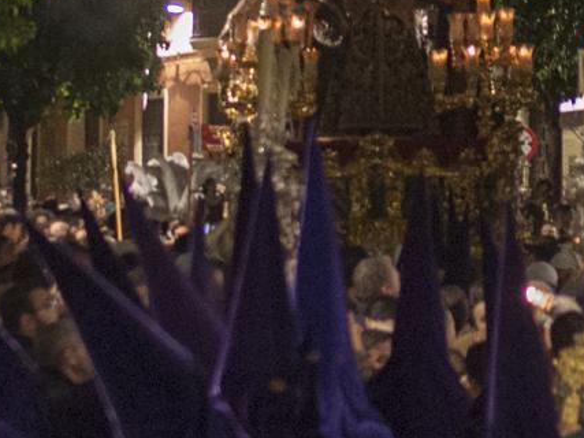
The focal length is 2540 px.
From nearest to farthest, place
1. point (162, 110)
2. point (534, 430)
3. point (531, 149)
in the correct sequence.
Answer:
point (534, 430)
point (531, 149)
point (162, 110)

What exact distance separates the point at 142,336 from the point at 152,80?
98.3ft

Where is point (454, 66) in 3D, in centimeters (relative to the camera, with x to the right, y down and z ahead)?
(128, -120, 1988)

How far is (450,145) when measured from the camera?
64.5ft

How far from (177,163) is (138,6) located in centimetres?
502

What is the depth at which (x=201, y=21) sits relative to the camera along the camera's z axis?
5071cm

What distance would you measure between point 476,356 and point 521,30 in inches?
998

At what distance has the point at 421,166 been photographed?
13911mm

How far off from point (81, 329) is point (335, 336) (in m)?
1.22

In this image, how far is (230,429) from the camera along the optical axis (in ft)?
19.3

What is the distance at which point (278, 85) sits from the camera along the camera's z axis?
19.4 metres

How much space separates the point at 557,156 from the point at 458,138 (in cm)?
2210

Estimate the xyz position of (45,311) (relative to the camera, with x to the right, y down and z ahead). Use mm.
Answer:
(-934, 350, 9751)

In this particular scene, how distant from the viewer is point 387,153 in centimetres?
1926

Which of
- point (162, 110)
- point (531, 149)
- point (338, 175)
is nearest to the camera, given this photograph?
point (338, 175)

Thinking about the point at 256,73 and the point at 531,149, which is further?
the point at 531,149

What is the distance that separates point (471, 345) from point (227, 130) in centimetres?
1160

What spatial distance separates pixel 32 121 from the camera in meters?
31.1

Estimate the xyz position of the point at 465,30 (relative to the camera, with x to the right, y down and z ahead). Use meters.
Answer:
(1.36, -1.48, 19.93)

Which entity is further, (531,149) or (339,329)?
(531,149)

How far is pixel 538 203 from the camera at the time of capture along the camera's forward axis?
24769 millimetres

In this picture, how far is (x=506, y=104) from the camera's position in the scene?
19763 mm

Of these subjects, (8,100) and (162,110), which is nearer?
(8,100)
